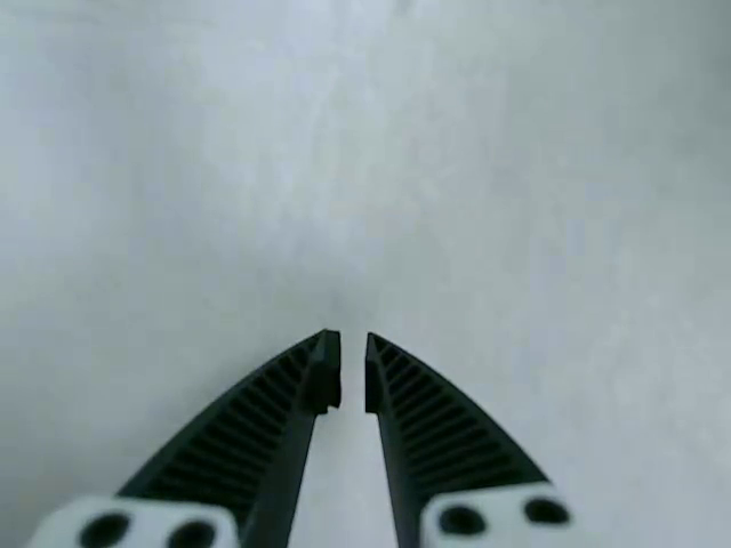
Measured from the camera, pixel <15, 303> is 6.1 in away.
Along the camera's viewing axis, the table @ <343, 148> is 5.8 in out.
The estimated depth of pixel <257, 460> from the camera is 3.6 in.
